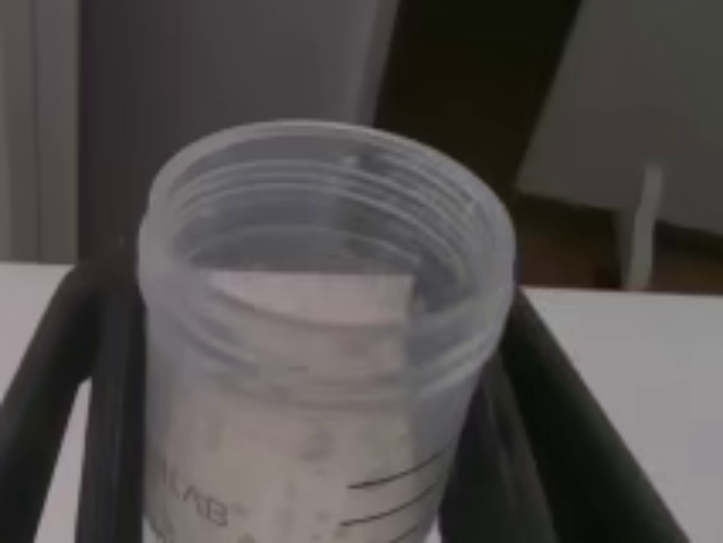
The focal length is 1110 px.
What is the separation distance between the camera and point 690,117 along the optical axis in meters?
1.434

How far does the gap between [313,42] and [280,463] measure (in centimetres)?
90.7

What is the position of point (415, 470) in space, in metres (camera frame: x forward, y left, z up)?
(0.105, -0.005, -0.019)

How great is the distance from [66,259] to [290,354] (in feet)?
2.968

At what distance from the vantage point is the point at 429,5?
6.678ft

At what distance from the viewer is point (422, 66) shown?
6.215ft

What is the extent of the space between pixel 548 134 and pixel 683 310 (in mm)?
1108

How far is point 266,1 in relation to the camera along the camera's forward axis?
38.58 inches

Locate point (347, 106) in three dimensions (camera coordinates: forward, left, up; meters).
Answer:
(1.001, 0.016, 0.145)

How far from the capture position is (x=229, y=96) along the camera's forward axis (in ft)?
3.463

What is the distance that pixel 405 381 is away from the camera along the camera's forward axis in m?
0.096

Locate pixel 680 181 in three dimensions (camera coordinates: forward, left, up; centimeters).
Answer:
(149.6, -39.9, 11.2)

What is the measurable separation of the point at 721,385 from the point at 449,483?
0.886ft

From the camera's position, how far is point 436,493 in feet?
0.365

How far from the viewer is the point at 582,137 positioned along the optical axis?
57.66 inches

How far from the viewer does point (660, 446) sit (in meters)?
0.338
